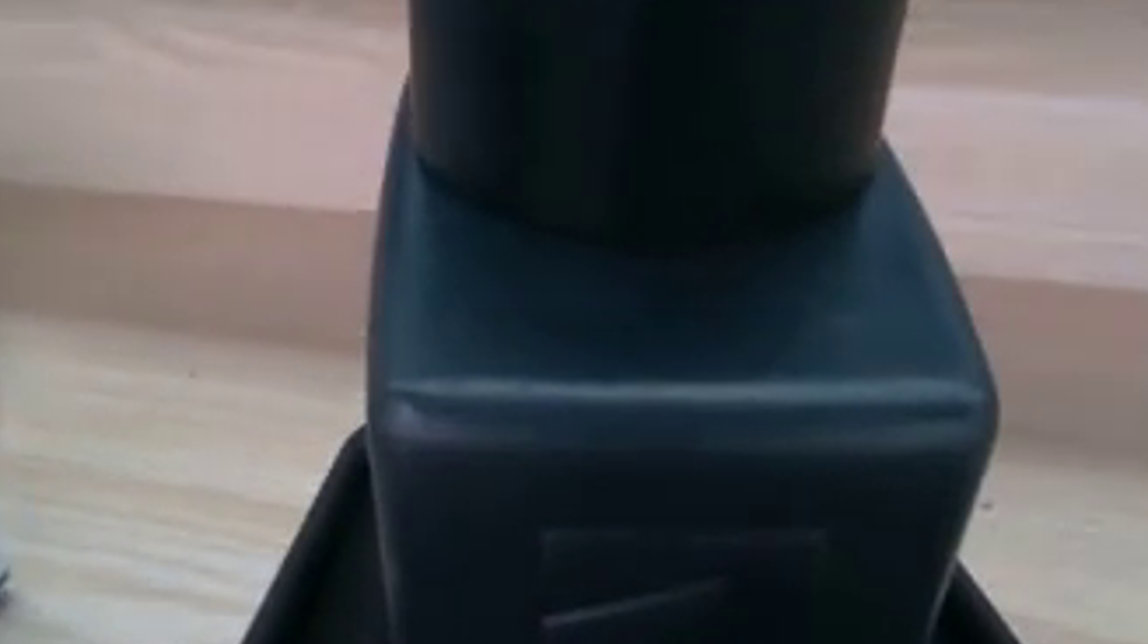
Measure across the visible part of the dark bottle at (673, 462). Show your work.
True size ≈ 3.4 cm
Edges: (372, 462), (985, 462)
Size in the image = 985 - 372 = 613 px
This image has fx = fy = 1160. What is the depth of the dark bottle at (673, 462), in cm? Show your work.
Depth = focal length × true size / size in the image = 1160 × 3.4 / 613 = 6.4 cm
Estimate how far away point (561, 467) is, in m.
0.062
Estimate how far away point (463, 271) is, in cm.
6.8
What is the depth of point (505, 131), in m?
0.068
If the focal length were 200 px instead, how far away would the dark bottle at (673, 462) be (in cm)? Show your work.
Depth = focal length × true size / size in the image = 200 × 3.4 / 613 = 1.1 cm
